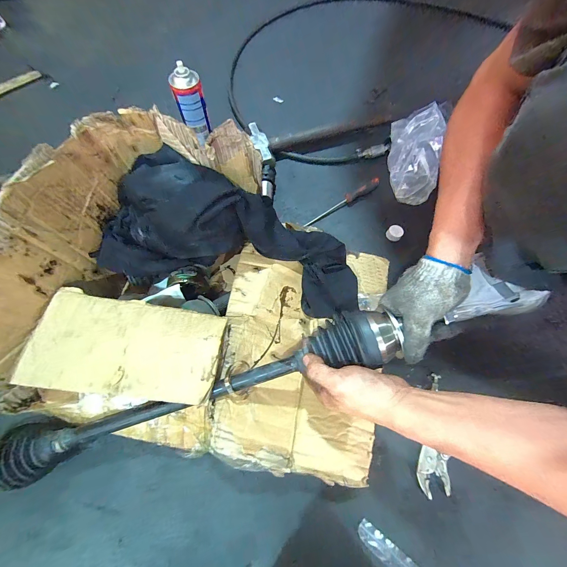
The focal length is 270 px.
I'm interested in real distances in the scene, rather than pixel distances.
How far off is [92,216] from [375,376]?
49.4cm

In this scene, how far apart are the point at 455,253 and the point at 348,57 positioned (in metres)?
1.30

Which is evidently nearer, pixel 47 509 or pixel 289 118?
pixel 47 509

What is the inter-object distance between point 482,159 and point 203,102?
0.57m

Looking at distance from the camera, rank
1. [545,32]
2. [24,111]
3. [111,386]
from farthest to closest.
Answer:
[24,111] → [111,386] → [545,32]

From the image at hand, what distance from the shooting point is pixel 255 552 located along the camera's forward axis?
0.39 m

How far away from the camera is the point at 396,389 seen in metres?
0.30

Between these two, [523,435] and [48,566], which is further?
[48,566]

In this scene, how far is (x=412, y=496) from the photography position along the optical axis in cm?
42.7

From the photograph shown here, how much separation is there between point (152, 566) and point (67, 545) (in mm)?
128

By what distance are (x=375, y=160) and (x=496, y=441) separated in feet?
2.06

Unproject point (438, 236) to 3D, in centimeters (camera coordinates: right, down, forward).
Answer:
(19.8, -6.0, 34.3)

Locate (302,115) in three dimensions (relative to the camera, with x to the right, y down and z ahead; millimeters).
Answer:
(98, -868, 1389)

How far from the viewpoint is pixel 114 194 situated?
0.47 m

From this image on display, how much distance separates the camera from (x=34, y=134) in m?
0.92

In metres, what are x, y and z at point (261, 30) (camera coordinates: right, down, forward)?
(-0.077, -0.892, 0.946)

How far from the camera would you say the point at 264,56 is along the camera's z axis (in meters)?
1.06

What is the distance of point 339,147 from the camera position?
0.70m

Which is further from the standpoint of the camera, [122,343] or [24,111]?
[24,111]

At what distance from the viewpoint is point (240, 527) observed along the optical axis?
1.305ft

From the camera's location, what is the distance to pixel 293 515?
0.41 m

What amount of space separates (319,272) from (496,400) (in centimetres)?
30.8

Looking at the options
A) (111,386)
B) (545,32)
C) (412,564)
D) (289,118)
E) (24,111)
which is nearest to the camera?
(545,32)
